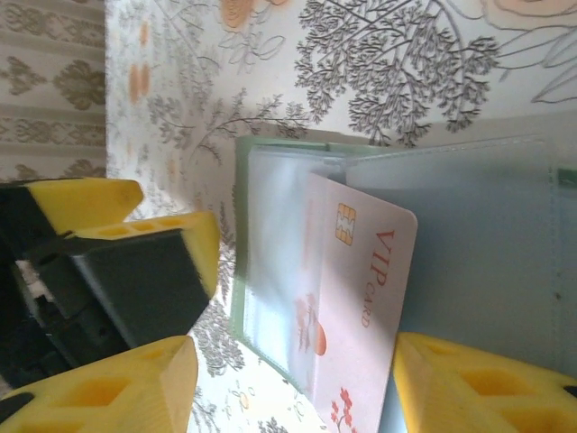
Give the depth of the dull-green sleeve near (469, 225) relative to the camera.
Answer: Approximately 9.0 cm.
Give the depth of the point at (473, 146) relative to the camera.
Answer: Approximately 8.9 cm.
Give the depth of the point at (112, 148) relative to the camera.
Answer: Approximately 45.2 cm.
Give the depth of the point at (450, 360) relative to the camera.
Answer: Approximately 7.3 cm.
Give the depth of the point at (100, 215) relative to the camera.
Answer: Approximately 22.2 cm.
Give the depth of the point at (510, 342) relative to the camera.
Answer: Approximately 8.4 cm.
